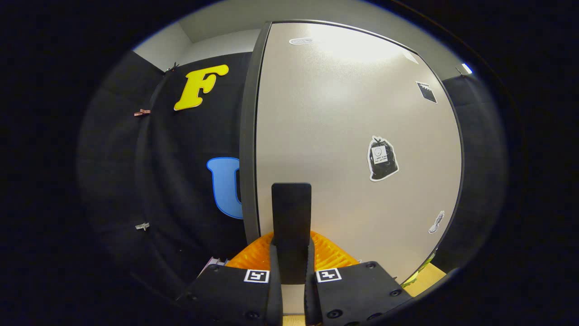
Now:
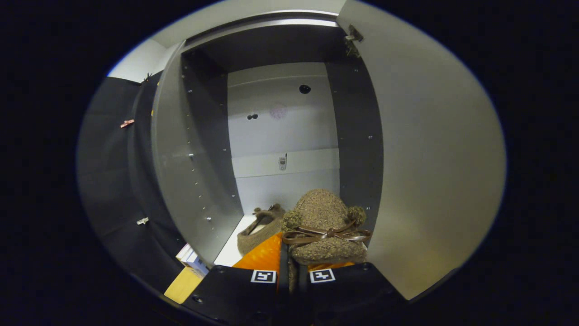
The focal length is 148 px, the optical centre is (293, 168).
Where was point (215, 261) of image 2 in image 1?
hidden
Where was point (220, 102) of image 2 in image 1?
hidden
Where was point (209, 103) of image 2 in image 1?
hidden
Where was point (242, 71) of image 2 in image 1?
hidden
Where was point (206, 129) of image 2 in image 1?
hidden
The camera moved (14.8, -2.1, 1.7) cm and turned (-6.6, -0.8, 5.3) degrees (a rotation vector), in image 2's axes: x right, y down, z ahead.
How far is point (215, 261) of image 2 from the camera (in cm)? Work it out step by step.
In image 1: hidden, so can't triangulate
Estimated depth ~ 24.7 cm
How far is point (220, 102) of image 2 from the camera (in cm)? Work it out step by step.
In image 1: hidden, so can't triangulate
Estimated depth ~ 35.9 cm
